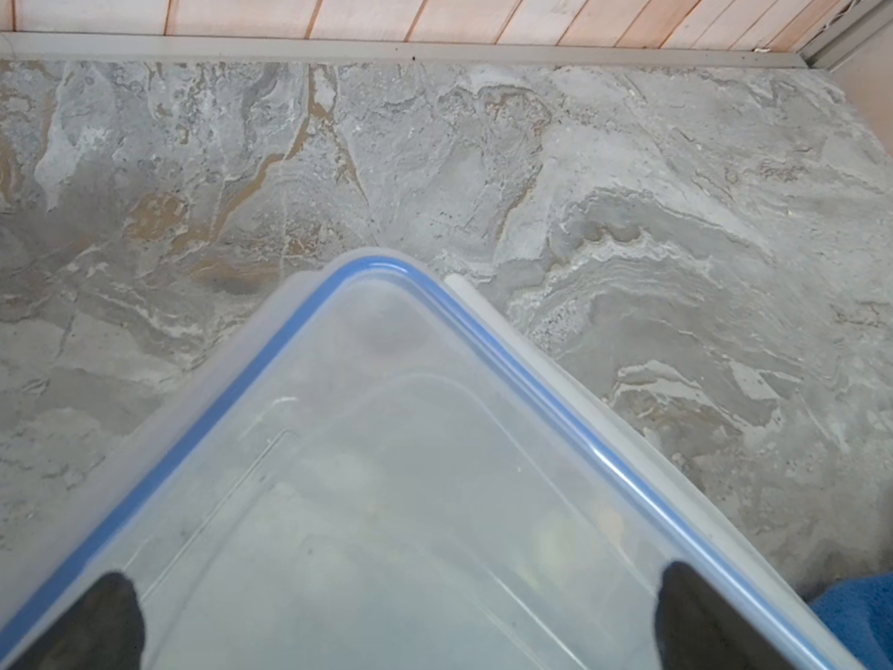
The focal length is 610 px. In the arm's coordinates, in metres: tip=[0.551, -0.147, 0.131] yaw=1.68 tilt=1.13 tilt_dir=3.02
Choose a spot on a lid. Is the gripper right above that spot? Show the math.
Lid: pixel (388, 524)
Spot straight below the gripper: (240, 645)
Offset right in the image ~ 0.046 m
Offset up in the image ~ 0.034 m
Image right, in the arm's axes = (cos(yaw), sin(yaw)) = (cos(1.68), sin(1.68)) = (-0.109, 0.994)
Image up, in the arm's axes = (-sin(yaw), cos(yaw)) = (-0.994, -0.109)
Move = offset right * image right + offset up * image up = 0.046 * (-0.109, 0.994) + 0.034 * (-0.994, -0.109) = (-0.039, 0.042) m
New position = tip + move = (0.551, -0.147) + (-0.039, 0.042) = (0.512, -0.105) m
Length of the move = sqrt((-0.039)**2 + 0.042**2) = 0.057 m
Lined up (within 0.02 m)? 0.057 >= 0.02, so no
